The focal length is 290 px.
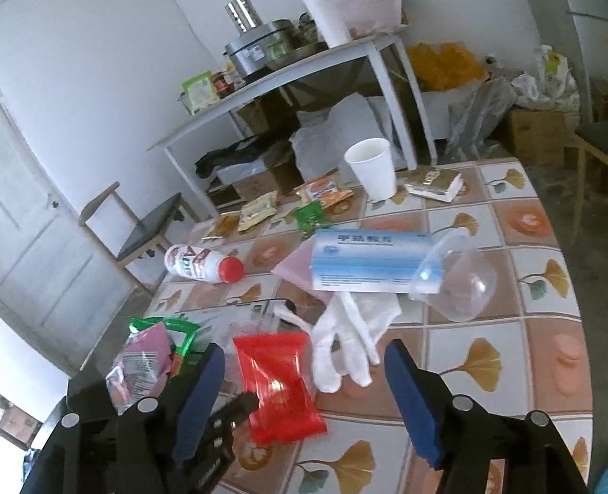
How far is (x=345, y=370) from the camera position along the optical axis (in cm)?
24.6

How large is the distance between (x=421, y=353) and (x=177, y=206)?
4.719 feet

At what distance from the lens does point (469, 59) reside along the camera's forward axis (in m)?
1.170

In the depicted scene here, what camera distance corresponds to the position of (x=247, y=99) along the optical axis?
0.951 m

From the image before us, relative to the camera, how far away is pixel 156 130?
1830mm

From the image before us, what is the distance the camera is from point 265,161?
4.480ft

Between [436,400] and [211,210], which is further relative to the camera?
[211,210]

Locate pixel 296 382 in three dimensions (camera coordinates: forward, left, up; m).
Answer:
(0.238, 0.007, -0.120)

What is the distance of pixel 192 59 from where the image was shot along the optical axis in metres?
2.011

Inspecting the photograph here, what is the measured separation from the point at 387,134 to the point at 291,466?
149.0 cm

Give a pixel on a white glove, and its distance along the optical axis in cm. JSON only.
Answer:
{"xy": [348, 341], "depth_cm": 26.4}

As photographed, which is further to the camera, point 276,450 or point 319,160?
point 319,160

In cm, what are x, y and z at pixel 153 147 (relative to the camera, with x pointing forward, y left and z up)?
(129.9, 77.4, 53.3)

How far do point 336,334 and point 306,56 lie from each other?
79.6cm

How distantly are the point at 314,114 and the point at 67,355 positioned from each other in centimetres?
221.4

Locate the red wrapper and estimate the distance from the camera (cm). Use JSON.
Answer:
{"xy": [280, 388], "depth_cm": 23.4}

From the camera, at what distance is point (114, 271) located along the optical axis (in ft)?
5.799

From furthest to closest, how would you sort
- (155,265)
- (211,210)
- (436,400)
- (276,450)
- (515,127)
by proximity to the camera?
(155,265), (211,210), (515,127), (276,450), (436,400)

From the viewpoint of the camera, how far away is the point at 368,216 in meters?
0.442

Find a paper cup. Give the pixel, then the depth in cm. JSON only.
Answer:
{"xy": [374, 169], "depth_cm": 41.6}
